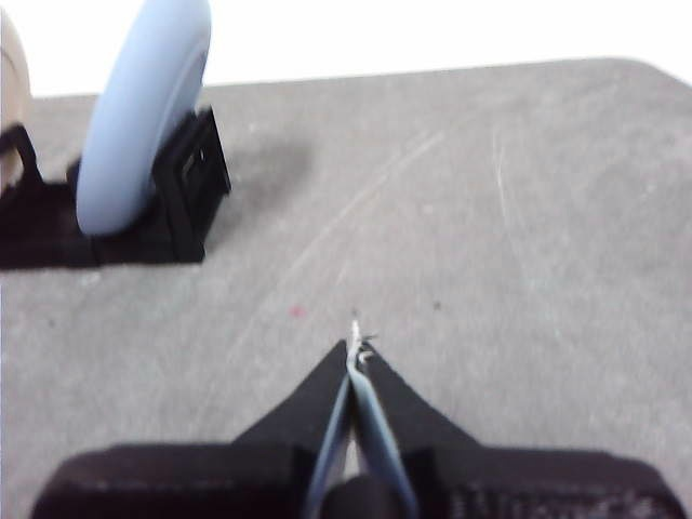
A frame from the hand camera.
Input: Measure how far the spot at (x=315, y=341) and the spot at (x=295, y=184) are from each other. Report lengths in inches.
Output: Estimated: 8.3in.
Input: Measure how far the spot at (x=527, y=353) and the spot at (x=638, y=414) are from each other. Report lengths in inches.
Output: Estimated: 2.4in.
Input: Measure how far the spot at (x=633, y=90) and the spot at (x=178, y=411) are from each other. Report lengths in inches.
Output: Estimated: 25.1in.
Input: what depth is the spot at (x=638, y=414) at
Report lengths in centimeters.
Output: It's roughly 24.1cm from the lens.
